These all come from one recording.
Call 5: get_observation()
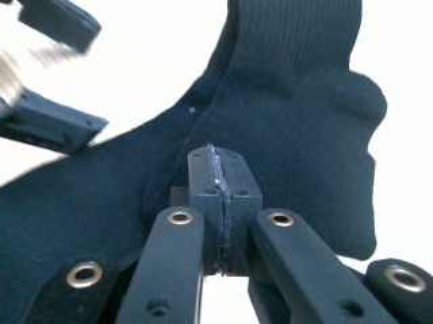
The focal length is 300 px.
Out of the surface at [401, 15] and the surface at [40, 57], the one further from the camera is the surface at [401, 15].
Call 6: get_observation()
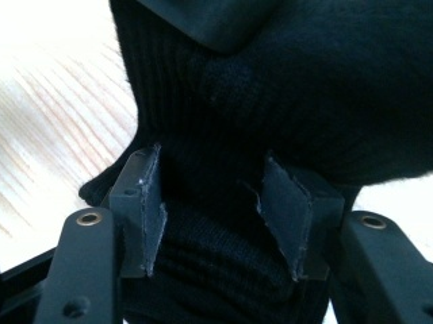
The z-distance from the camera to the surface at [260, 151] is 9.2 cm.
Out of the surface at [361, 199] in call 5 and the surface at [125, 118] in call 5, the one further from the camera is the surface at [125, 118] in call 5.
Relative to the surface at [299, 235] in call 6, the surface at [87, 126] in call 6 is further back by 6.9 cm.
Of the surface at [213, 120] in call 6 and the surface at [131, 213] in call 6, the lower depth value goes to the surface at [131, 213] in call 6.
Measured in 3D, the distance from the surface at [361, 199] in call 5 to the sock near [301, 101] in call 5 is 5.6 cm.
